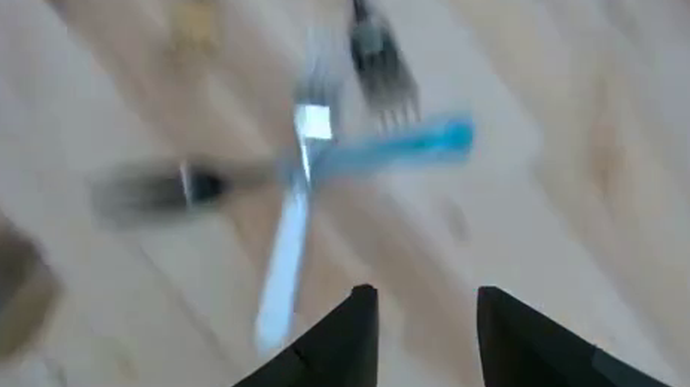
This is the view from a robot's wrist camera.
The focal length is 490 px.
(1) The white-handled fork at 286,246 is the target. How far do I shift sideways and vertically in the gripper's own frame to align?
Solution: left 7 centimetres and down 5 centimetres
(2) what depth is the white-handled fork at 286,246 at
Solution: 27 centimetres
